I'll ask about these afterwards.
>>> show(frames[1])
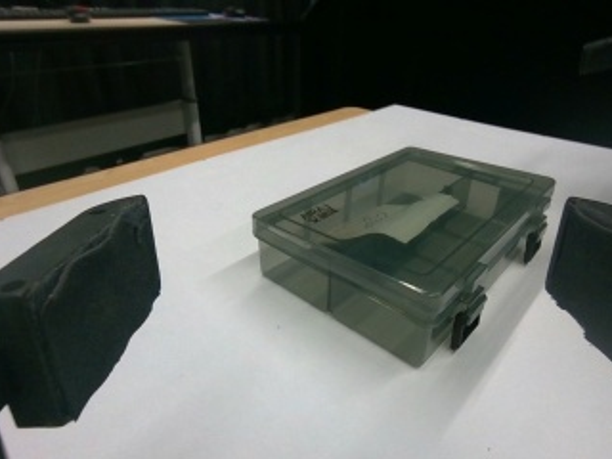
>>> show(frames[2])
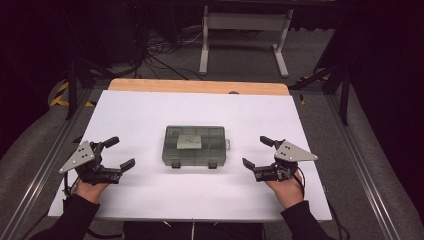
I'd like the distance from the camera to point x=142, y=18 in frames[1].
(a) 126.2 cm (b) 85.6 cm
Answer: a
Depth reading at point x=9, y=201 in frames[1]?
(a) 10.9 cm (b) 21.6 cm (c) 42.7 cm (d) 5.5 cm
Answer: c
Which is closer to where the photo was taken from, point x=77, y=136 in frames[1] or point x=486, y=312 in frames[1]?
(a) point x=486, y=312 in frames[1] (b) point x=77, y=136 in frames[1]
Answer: a
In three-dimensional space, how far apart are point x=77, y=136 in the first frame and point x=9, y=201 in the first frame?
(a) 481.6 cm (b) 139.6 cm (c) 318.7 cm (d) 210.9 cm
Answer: b
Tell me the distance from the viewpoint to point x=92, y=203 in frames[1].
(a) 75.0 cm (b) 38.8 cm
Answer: b
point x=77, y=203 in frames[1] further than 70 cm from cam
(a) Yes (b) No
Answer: b
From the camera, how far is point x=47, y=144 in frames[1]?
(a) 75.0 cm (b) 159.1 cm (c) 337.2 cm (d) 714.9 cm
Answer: b
